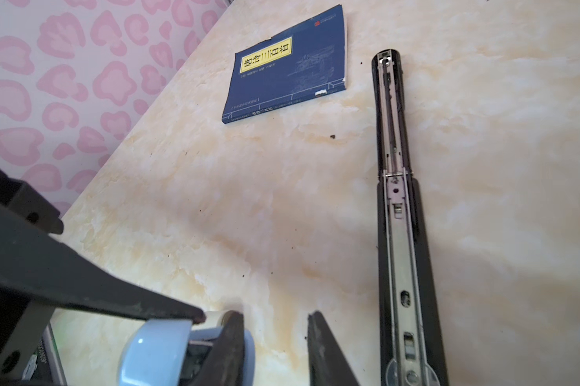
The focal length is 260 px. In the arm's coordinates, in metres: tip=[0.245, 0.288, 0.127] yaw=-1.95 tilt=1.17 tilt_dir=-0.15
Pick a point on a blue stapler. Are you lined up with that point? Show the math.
Blue stapler: pixel (149, 364)
Where the gripper would land if lowered vertically: (357, 354)
Error right in the image ≈ -0.026 m
Error up in the image ≈ -0.010 m
Image right, in the arm's axes = (cos(yaw), sin(yaw)) = (cos(-1.95), sin(-1.95)) = (-0.370, -0.929)
Image up, in the arm's axes = (-sin(yaw), cos(yaw)) = (0.929, -0.370)
Move = error right × image right + error up × image up = -0.026 × (-0.370, -0.929) + (-0.010) × (0.929, -0.370) = (0.000, 0.028) m
Goal = tip + move = (0.245, 0.288) + (0.000, 0.028) = (0.245, 0.316) m
Length of the move = √(0.000² + 0.028²) = 0.028 m
Lined up (within 0.02 m)? 0.028 ≥ 0.02, so no
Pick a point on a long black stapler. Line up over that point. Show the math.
Long black stapler: pixel (399, 225)
Where the gripper would land if lowered vertically: (357, 354)
Error right in the image ≈ 0.049 m
Error up in the image ≈ 0.067 m
Image right, in the arm's axes = (cos(yaw), sin(yaw)) = (cos(-1.95), sin(-1.95)) = (-0.370, -0.929)
Image up, in the arm's axes = (-sin(yaw), cos(yaw)) = (0.929, -0.370)
Move = error right × image right + error up × image up = 0.049 × (-0.370, -0.929) + 0.067 × (0.929, -0.370) = (0.044, -0.070) m
Goal = tip + move = (0.245, 0.288) + (0.044, -0.070) = (0.289, 0.218) m
Length of the move = √(0.044² + (-0.070)²) = 0.083 m
Lined up before moving (within 0.02 m)? 0.083 ≥ 0.02, so no
